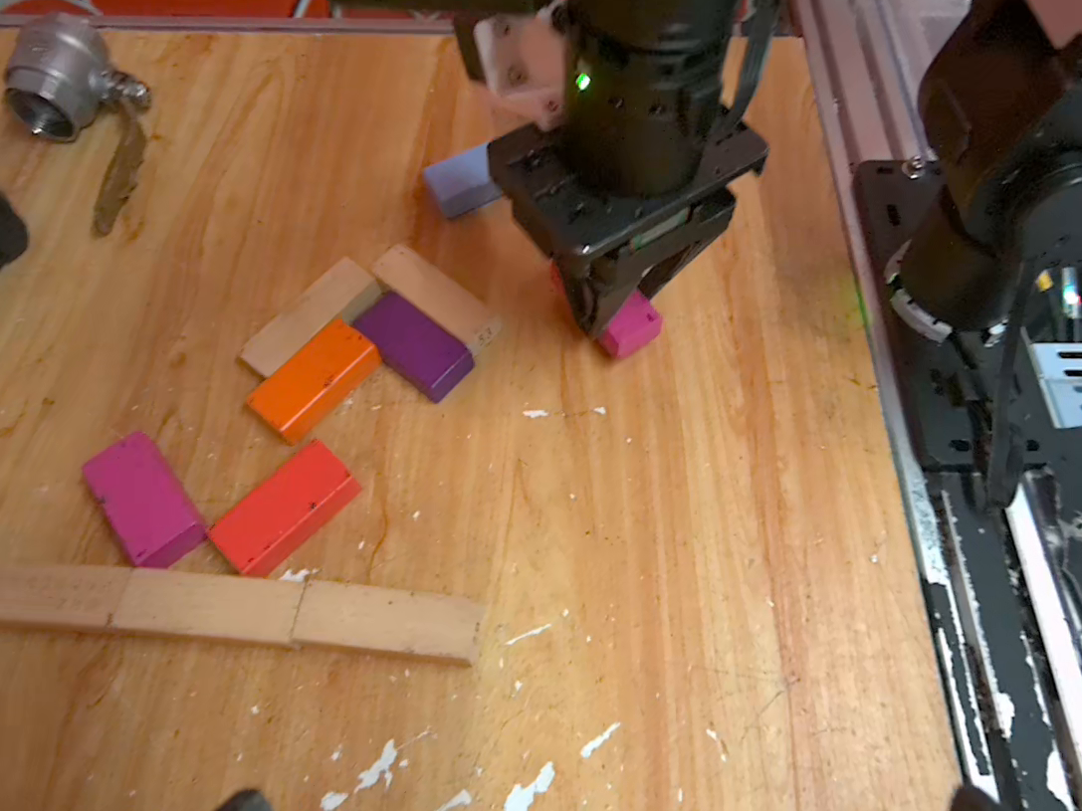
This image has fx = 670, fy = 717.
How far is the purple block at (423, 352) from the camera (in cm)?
36.6
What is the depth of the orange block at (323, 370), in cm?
31.7
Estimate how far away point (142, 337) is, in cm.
36.1
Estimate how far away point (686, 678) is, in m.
0.289
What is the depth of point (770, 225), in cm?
40.8
